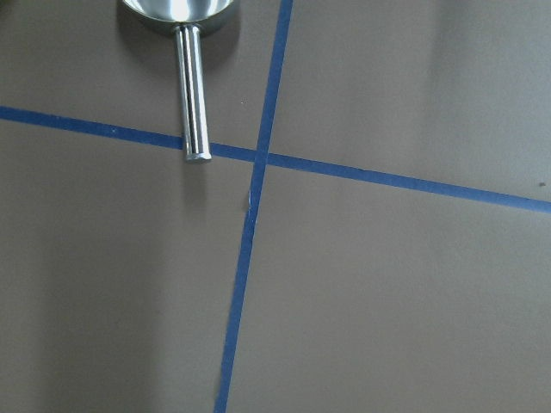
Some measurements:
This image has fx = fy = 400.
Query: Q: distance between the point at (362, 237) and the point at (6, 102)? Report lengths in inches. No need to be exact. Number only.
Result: 12
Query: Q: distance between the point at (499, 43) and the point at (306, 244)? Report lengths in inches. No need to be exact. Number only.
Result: 10
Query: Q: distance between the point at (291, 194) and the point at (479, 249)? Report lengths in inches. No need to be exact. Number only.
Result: 7
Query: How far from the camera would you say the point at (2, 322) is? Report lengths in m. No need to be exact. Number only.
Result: 0.31
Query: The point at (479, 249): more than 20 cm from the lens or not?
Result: yes
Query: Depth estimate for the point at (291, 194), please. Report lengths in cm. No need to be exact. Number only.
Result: 33
